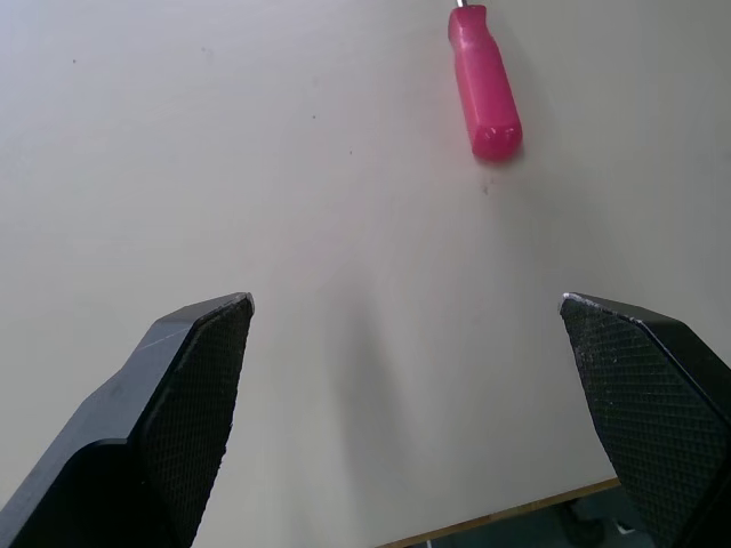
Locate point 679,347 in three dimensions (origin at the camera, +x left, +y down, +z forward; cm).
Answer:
(-4.8, 1.1, 6.8)

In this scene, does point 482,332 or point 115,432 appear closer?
point 115,432

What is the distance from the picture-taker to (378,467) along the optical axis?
0.462 feet

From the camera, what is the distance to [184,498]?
66mm

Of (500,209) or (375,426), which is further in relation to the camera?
(500,209)

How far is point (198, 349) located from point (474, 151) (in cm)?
14.3

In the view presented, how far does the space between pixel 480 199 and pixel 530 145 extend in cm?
3.3

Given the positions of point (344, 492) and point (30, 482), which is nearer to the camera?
point (30, 482)

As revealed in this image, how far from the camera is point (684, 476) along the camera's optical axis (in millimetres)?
62

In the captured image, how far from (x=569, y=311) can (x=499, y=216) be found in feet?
0.260

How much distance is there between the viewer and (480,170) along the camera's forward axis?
0.587ft

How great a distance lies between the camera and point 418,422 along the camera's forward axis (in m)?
0.144

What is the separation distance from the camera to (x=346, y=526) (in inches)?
5.32

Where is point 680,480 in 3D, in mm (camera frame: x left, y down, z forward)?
(-44, 29, 63)

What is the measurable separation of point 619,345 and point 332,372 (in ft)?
0.305

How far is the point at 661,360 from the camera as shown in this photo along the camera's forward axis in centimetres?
6.8

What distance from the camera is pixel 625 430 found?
7.5cm

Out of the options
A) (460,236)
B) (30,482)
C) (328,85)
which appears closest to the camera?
(30,482)

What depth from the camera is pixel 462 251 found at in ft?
0.544

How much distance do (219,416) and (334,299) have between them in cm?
8.4

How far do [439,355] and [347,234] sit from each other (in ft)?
0.184

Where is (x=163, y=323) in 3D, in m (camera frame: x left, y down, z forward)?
(0.033, 0.008, 0.073)

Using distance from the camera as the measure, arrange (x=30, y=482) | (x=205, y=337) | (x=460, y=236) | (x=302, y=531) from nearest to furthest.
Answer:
(x=30, y=482) < (x=205, y=337) < (x=302, y=531) < (x=460, y=236)
